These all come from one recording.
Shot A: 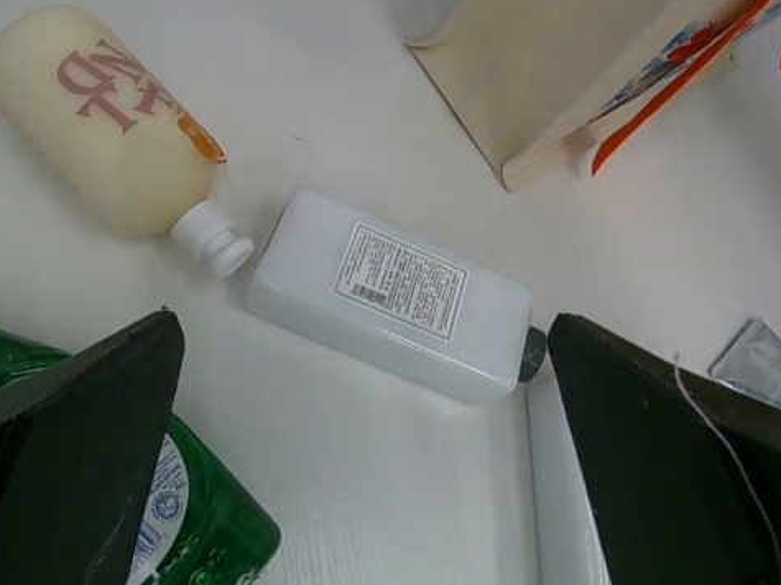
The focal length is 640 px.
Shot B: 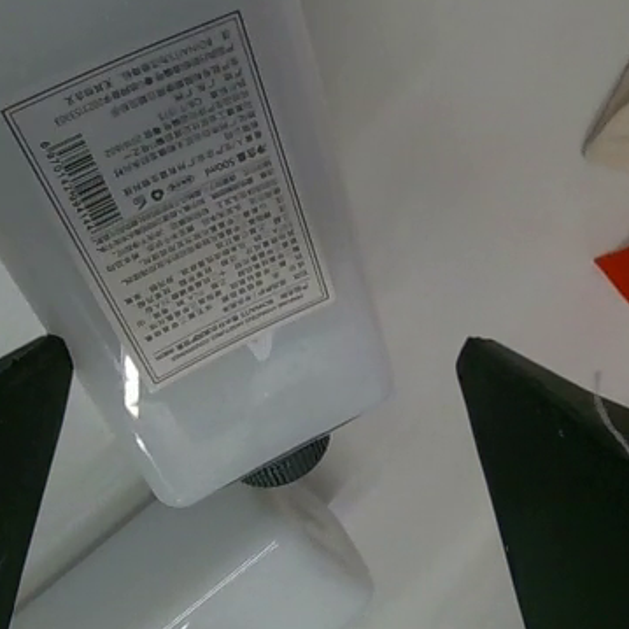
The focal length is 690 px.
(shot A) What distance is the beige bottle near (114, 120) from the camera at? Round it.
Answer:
Approx. 0.32 meters
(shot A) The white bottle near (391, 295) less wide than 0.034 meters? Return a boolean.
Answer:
False
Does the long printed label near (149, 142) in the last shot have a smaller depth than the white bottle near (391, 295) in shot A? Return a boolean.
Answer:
True
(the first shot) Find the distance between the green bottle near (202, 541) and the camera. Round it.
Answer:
Approx. 0.28 meters
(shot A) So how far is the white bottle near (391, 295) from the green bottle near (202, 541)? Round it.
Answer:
Approx. 0.16 meters
